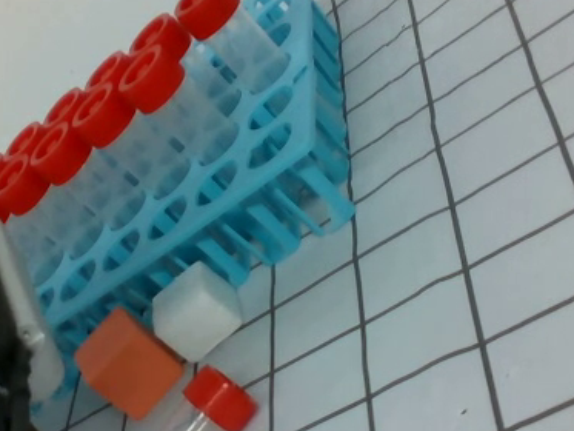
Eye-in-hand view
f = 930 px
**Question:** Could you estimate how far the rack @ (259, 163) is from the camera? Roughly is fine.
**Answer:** about 442 millimetres

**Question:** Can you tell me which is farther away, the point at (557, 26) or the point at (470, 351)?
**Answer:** the point at (557, 26)

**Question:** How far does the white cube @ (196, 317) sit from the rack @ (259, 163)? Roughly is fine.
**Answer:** about 79 millimetres

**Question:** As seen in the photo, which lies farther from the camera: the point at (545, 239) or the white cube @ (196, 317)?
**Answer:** the white cube @ (196, 317)

